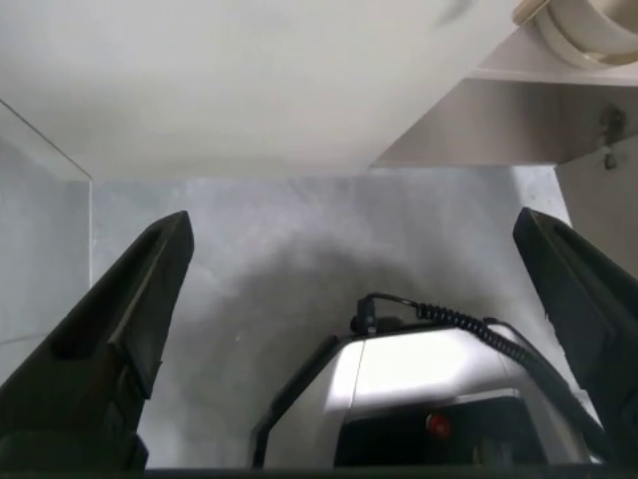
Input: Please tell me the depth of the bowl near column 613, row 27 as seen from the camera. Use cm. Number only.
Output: 40.5
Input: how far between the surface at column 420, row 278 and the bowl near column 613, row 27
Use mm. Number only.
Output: 517
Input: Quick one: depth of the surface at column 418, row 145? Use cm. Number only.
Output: 70.1
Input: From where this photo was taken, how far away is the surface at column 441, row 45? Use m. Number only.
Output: 0.358
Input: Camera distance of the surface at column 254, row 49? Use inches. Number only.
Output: 13.2
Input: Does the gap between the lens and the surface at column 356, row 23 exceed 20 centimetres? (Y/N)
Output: Y
